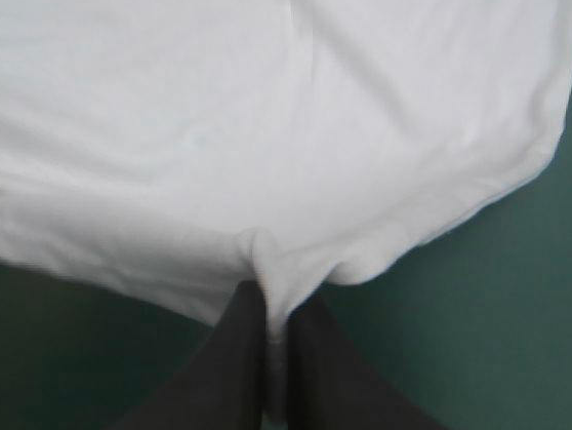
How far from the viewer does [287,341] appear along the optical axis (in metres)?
0.103

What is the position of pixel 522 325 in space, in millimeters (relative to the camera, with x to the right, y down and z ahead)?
(114, 53, 255)

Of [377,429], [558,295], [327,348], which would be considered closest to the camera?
[377,429]

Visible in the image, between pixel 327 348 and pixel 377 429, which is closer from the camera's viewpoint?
pixel 377 429

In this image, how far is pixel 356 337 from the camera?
0.863ft

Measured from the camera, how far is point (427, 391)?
25.7cm

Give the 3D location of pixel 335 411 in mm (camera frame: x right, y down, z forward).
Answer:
(7, 27, 72)

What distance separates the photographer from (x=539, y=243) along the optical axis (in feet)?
0.842

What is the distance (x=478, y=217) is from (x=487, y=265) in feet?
0.079

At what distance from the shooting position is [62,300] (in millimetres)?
281

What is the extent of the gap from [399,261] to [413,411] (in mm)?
195

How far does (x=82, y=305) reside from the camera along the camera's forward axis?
0.916ft

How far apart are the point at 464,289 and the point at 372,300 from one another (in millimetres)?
45

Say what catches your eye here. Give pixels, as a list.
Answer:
- T-shirt [252, 116]

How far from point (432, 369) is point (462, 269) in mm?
52

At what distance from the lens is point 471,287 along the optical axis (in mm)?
259

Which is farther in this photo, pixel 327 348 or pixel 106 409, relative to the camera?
pixel 106 409

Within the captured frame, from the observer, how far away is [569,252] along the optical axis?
254mm
